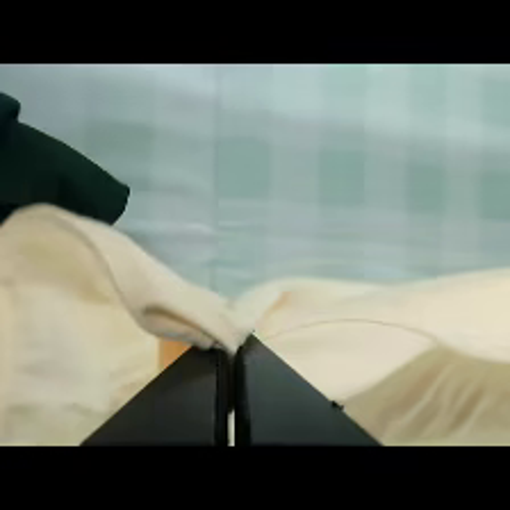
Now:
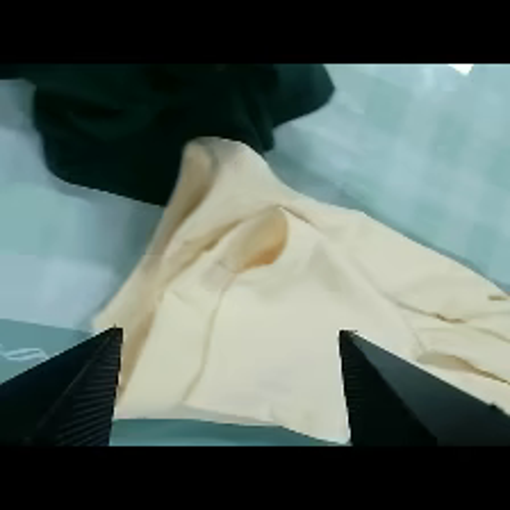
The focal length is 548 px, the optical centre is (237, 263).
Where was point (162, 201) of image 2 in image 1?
out of view
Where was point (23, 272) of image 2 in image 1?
out of view
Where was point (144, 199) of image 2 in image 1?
out of view
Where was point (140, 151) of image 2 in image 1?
out of view
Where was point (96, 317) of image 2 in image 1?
out of view
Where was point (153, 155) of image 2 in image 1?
out of view
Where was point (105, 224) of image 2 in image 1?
out of view
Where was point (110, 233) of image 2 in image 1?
out of view
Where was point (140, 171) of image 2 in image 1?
out of view
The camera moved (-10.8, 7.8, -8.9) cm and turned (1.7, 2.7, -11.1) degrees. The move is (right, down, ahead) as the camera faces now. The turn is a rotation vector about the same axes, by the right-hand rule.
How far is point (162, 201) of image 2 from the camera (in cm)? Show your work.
Match in image 1: out of view, so can't triangulate
Depth: about 35.3 cm
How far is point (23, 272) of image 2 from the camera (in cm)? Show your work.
Match in image 1: out of view, so can't triangulate
Depth: about 32.4 cm
